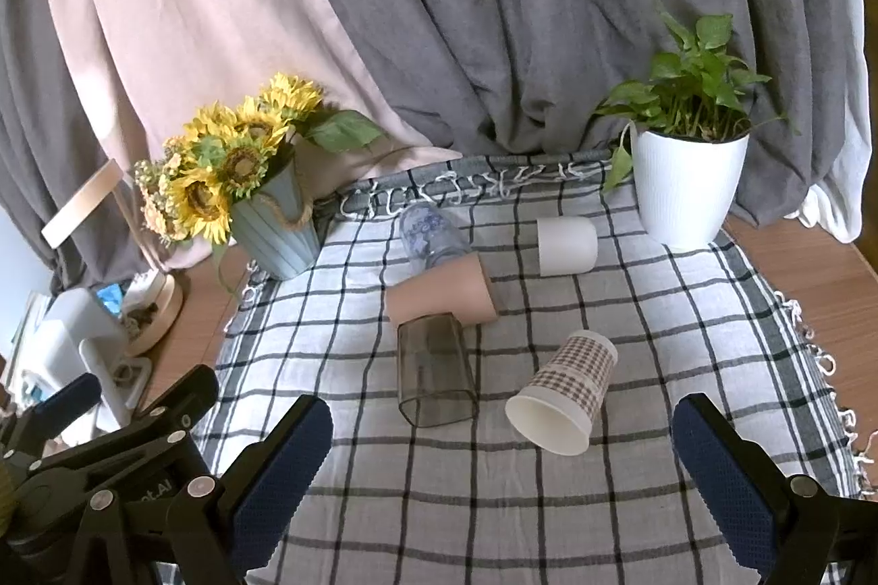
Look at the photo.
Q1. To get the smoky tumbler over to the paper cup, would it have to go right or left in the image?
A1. right

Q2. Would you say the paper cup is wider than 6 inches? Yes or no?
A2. no

